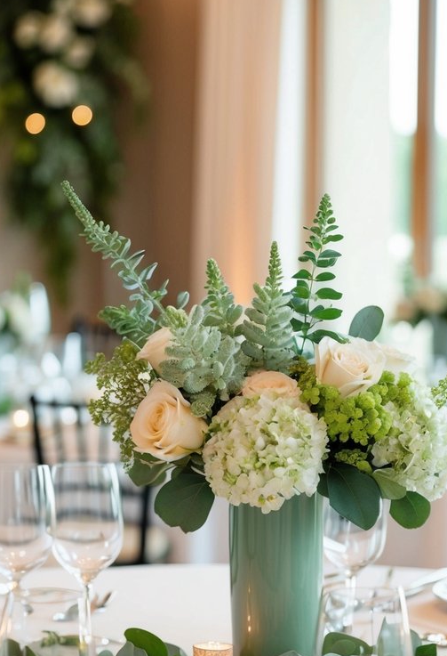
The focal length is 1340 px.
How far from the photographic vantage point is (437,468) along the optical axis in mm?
1374

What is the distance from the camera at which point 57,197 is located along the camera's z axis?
6.92 metres

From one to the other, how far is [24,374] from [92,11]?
2986 mm

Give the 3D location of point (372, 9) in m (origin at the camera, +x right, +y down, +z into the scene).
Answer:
(0.74, -1.56, 6.68)

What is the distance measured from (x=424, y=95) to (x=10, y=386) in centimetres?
304

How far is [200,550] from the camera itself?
359 centimetres

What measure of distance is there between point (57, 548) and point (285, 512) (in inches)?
11.6

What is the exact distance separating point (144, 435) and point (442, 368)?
9.24ft

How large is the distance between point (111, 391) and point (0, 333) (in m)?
2.91

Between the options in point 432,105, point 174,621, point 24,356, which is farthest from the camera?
point 432,105

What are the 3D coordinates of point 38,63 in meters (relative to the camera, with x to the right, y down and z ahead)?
(-0.94, -1.33, 6.88)

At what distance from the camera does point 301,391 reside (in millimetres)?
1375

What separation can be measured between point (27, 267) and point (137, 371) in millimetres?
5869

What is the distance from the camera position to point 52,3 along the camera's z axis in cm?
679

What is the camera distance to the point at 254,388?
137 centimetres

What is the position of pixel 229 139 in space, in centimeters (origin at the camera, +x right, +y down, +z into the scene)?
(3, -96, 688)

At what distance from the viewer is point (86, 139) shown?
7064 mm

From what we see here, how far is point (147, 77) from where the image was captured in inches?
299

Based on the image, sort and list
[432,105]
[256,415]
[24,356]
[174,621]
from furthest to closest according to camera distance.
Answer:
[432,105], [24,356], [174,621], [256,415]

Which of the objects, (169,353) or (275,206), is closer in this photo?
(169,353)

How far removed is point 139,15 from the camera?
24.7ft

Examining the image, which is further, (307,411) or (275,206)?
(275,206)

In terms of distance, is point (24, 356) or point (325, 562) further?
point (24, 356)
